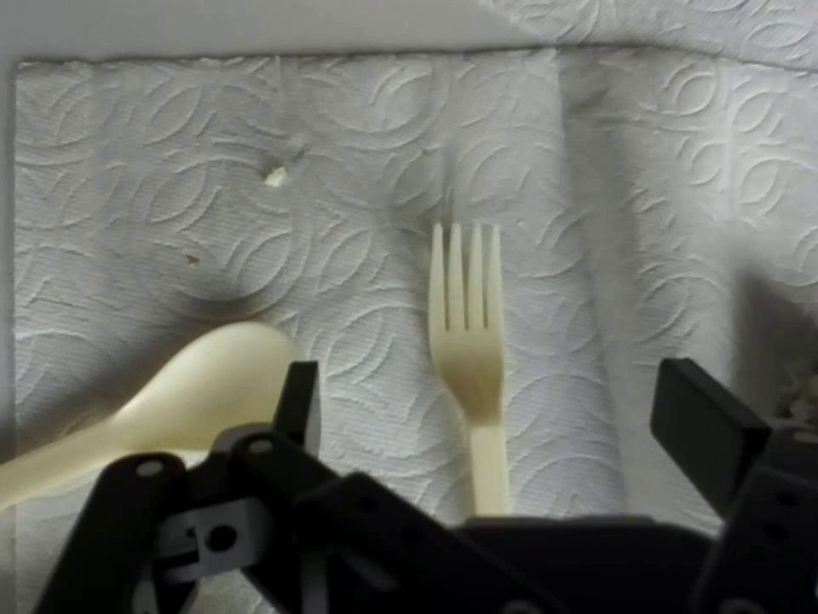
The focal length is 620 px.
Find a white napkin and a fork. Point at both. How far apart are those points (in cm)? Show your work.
White napkin: pixel (688, 180), depth ~ 20.2 cm
Fork: pixel (464, 316), depth ~ 19.6 cm
Gap in the image plane ~ 8.5 cm
Depth gap = 20.2 - 19.6 = 0.6 cm
Distance = sqrt(gap in the image plane**2 + depth gap**2) = sqrt(8.5**2 + 0.6**2) = 8.5 cm
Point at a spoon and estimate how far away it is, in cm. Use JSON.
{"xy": [215, 389], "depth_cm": 17.9}
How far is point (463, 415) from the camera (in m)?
0.190
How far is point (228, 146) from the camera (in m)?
0.200
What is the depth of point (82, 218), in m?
0.190
